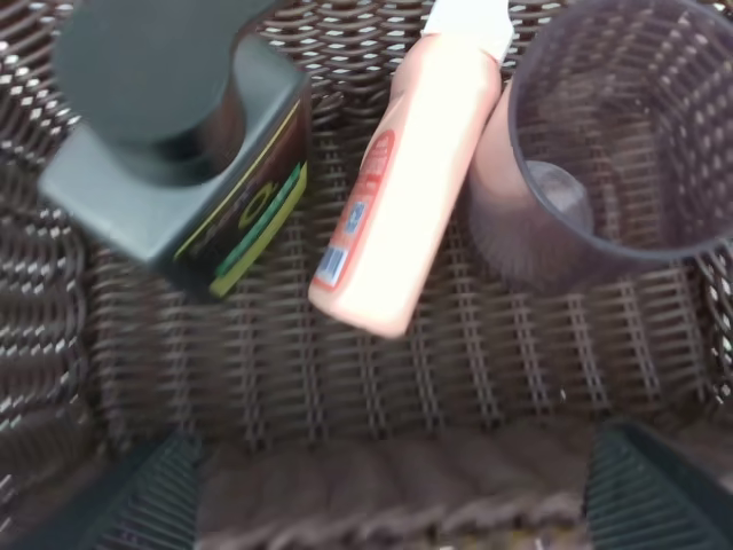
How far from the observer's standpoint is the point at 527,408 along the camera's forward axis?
244 mm

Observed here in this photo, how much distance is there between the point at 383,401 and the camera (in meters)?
0.241

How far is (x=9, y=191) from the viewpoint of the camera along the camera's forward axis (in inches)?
8.91

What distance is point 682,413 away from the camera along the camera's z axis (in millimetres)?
246

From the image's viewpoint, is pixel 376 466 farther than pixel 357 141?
No

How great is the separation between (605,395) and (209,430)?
0.452 feet

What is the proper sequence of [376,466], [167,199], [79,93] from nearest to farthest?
[79,93], [167,199], [376,466]

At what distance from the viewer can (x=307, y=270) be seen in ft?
0.813

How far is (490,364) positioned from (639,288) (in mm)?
62

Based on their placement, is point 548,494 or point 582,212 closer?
point 548,494

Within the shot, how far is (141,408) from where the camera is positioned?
23.6cm

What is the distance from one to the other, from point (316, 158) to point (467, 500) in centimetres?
14.2

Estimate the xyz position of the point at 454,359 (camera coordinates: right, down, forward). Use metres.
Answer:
(0.029, 0.029, 0.246)

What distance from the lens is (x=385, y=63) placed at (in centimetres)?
24.2

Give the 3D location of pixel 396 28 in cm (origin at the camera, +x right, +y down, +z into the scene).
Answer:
(0.8, -8.3, 23.2)

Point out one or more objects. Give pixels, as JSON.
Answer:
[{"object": "dark green pump bottle", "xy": [184, 150]}, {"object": "pink white-capped bottle", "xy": [407, 194]}, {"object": "mauve cup", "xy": [607, 138]}]

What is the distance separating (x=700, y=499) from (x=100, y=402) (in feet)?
0.651

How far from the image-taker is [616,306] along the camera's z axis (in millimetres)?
253
